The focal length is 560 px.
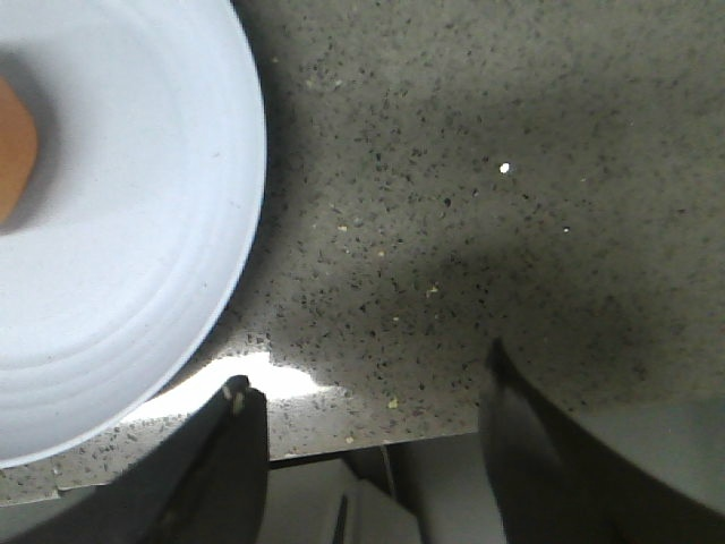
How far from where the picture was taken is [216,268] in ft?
0.694

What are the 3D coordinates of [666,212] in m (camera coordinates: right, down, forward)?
(0.120, -0.018, 0.220)

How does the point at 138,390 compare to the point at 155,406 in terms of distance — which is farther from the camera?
the point at 155,406

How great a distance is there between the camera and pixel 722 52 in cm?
22.2

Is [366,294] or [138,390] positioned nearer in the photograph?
[138,390]

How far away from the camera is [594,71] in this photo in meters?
0.223

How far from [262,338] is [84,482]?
0.094 m

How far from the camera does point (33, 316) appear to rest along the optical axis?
22.9 centimetres

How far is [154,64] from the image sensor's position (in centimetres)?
22.6

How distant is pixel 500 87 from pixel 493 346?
0.103m

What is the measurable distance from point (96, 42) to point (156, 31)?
0.027m

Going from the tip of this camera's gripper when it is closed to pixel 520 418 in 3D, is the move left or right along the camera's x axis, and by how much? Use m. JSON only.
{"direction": "right", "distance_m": 0.023}

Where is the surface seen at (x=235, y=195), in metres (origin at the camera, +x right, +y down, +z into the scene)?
(-0.047, -0.024, 0.212)

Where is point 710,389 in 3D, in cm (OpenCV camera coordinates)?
(13.7, 5.1, 21.9)

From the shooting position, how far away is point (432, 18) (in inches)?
8.94

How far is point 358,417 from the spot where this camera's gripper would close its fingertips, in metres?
0.111

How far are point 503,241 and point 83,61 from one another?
0.608 ft

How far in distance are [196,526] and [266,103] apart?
0.606ft

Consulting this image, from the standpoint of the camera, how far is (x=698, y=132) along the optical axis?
0.221 metres

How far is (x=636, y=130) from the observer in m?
0.222

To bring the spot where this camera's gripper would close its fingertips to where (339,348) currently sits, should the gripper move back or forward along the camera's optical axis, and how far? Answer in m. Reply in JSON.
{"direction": "forward", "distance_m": 0.108}

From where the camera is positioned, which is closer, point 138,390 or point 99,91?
point 138,390

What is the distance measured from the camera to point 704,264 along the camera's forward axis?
0.720 feet

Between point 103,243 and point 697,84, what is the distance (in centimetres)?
24.5

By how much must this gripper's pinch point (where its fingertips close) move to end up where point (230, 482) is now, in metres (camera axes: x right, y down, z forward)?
(-0.024, 0.004, -0.025)
